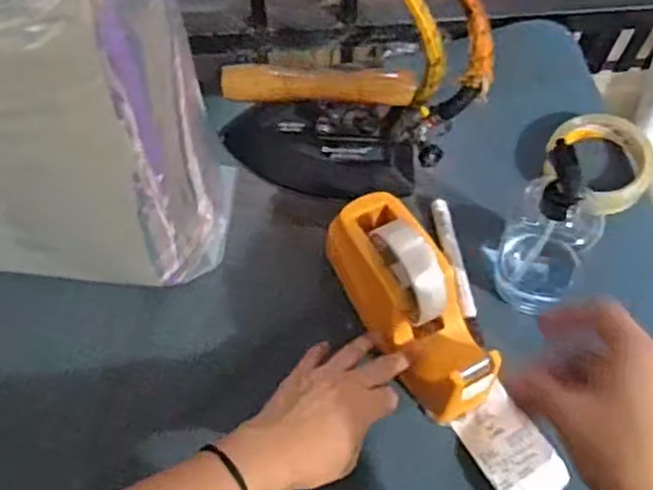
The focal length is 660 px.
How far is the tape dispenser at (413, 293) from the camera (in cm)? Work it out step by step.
Edge pixels: (354, 201), (473, 410)
Physical span ≈ 20.1 cm
Apparent span = √((473 - 354)² + (410 - 201)²) = 241 px
Depth = focal length × physical span / apparent span = 660 × 20.1 / 241 = 55.0 cm
